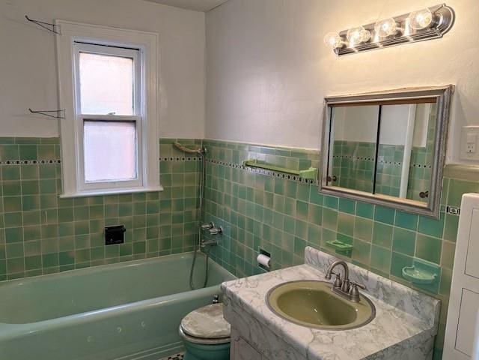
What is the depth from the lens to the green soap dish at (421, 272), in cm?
141.8
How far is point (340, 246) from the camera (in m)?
1.759
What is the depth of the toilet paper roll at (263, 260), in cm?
231.8
